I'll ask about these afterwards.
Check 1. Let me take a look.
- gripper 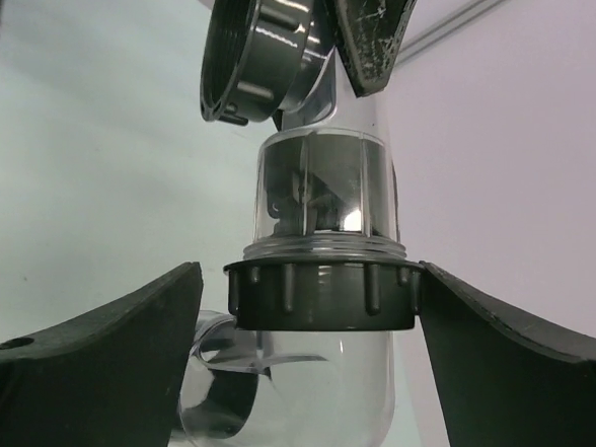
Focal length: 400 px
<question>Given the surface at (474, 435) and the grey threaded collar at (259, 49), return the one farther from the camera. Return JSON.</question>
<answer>{"value": "grey threaded collar at (259, 49)"}</answer>
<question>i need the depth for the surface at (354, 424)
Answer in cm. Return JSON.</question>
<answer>{"value_cm": 13.2}</answer>
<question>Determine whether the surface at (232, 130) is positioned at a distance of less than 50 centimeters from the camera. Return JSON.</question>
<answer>{"value": false}</answer>
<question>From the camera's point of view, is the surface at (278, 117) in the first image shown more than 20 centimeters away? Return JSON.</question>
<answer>{"value": false}</answer>
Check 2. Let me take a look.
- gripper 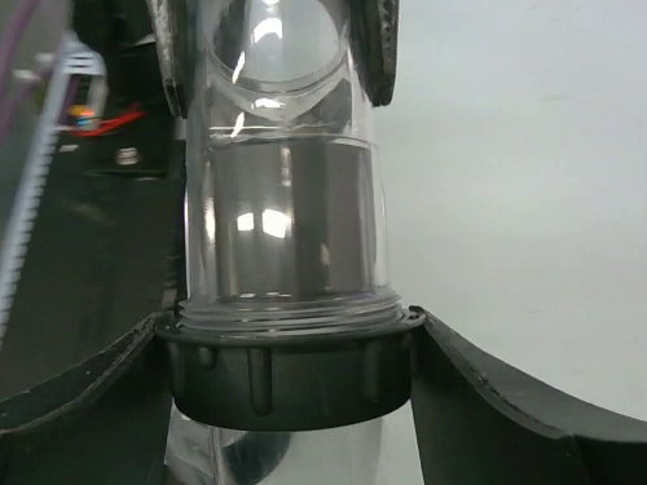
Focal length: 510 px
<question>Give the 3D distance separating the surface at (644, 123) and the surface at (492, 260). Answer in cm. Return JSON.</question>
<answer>{"value_cm": 23.6}</answer>
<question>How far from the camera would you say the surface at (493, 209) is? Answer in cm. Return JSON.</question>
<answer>{"value_cm": 43.6}</answer>
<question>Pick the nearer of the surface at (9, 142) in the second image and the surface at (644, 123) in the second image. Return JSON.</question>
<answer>{"value": "surface at (9, 142) in the second image"}</answer>
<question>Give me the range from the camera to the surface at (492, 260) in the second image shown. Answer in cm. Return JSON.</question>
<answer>{"value_cm": 41.1}</answer>
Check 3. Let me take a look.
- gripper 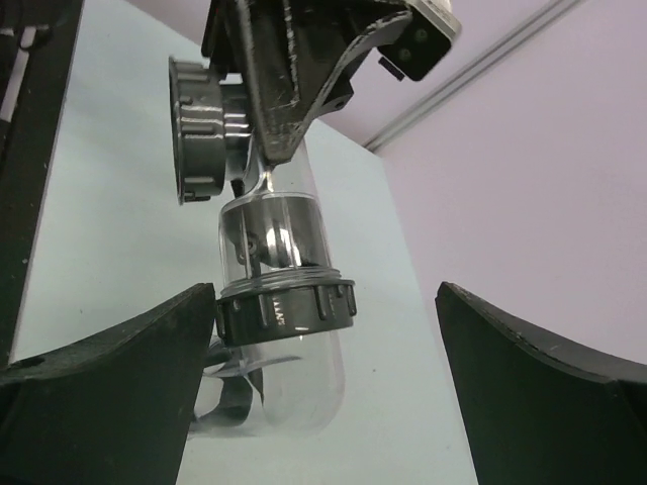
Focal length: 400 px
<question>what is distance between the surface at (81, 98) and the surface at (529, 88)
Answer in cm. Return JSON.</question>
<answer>{"value_cm": 78.1}</answer>
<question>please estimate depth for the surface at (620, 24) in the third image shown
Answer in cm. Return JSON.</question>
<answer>{"value_cm": 70.3}</answer>
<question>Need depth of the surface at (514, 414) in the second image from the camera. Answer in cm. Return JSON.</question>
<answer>{"value_cm": 7.7}</answer>
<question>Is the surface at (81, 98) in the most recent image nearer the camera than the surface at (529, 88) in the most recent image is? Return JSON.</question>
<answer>{"value": true}</answer>
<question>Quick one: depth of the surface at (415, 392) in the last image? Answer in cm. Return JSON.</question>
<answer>{"value_cm": 67.4}</answer>
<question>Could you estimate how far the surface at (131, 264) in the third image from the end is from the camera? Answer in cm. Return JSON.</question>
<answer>{"value_cm": 39.9}</answer>
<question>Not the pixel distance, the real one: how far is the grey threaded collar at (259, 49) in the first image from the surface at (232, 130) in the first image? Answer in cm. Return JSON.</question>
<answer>{"value_cm": 48.2}</answer>
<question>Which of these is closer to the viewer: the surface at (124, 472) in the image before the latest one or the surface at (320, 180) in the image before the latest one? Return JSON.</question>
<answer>{"value": "surface at (124, 472) in the image before the latest one"}</answer>
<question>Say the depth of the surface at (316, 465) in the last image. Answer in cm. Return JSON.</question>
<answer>{"value_cm": 47.3}</answer>
